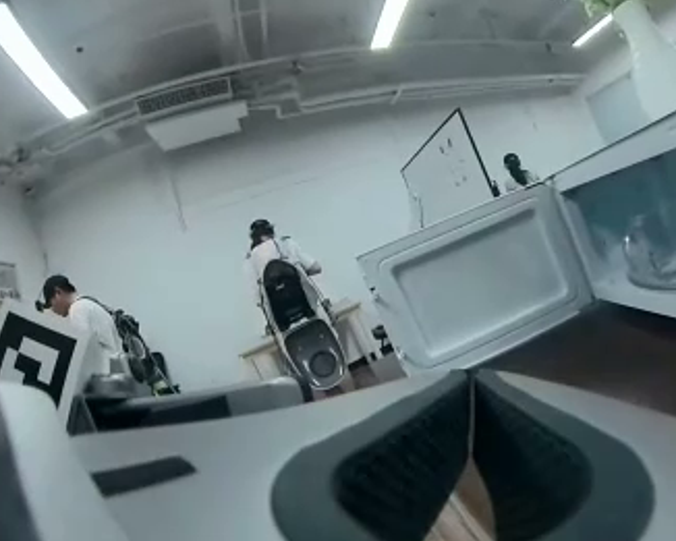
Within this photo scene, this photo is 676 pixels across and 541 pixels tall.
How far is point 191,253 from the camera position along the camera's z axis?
3602 mm

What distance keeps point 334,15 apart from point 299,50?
567 mm

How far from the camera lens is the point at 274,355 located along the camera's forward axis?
328.2 centimetres

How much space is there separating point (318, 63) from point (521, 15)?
331.7 centimetres

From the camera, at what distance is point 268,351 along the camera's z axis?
10.001 feet

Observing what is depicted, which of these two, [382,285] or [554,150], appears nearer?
[382,285]

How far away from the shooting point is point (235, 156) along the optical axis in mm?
3663

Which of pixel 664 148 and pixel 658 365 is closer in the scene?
pixel 664 148

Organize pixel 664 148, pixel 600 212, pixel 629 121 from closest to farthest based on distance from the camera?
pixel 664 148 → pixel 600 212 → pixel 629 121

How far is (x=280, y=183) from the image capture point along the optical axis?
144.83 inches

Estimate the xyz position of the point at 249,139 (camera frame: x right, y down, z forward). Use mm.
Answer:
(-1100, -1464, 3682)

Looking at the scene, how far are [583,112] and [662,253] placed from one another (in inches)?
243.24

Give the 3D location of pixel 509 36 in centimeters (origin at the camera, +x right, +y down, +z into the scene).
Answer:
(236.6, -369.7, 353.0)

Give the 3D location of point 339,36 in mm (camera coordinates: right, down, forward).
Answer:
(-204, -2773, 3310)

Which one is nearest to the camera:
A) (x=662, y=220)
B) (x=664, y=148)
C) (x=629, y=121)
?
(x=664, y=148)

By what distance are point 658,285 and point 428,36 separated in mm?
4783

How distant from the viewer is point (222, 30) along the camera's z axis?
2595mm

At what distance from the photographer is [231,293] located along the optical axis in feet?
11.811

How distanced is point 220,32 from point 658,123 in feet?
11.578

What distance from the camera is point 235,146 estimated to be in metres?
3.672

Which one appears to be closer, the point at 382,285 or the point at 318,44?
the point at 382,285

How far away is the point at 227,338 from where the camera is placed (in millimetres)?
3563

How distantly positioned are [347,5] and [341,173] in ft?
6.333
